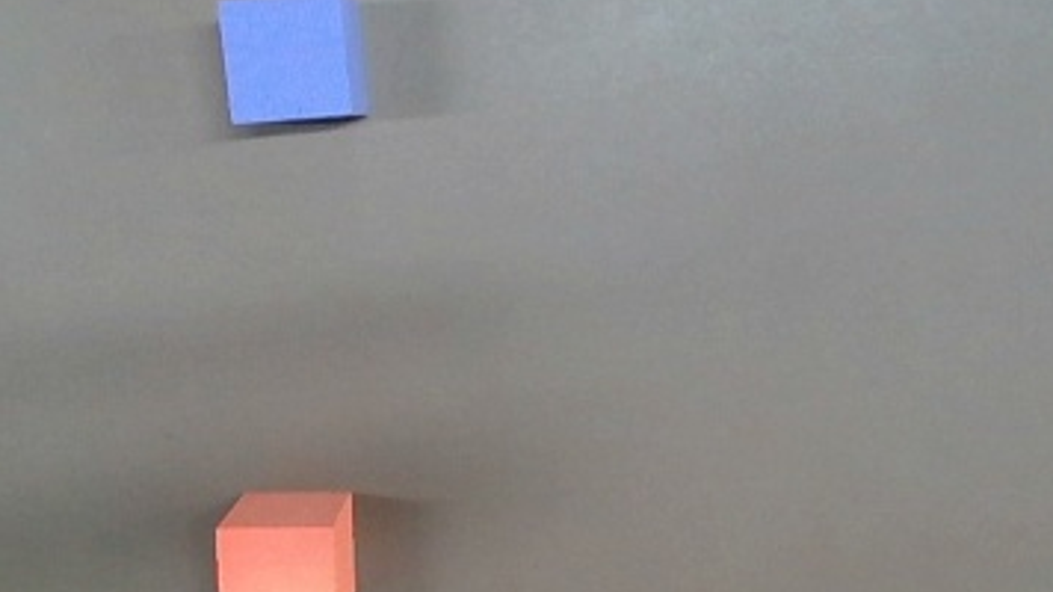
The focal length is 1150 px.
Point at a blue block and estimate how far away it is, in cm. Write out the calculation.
Position in the image: (291, 45)
Endpoints: (226, 64), (362, 52)
Size in the image = sqrt((362 - 226)^2 + (64 - 52)^2) = 137 px
Actual size ≈ 6.5 cm
Distance from the camera = focal length * actual size / size in the image = 1150 * 6.5 / 137 = 54.6 cm
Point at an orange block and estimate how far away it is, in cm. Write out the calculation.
Position in the image: (285, 543)
Endpoints: (217, 565), (353, 565)
Size in the image = 353 - 217 = 136 px
Actual size ≈ 7.0 cm
Distance from the camera = focal length * actual size / size in the image = 1150 * 7.0 / 136 = 59.2 cm
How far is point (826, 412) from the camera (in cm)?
63.8
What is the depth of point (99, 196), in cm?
62.7
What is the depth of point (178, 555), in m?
0.659
